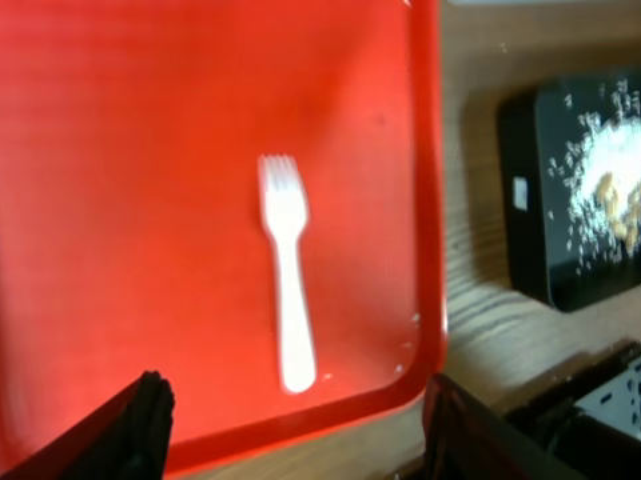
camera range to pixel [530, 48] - 362mm
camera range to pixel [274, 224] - 282mm
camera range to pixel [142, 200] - 247mm
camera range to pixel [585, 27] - 386mm
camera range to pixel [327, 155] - 293mm
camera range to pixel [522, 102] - 339mm
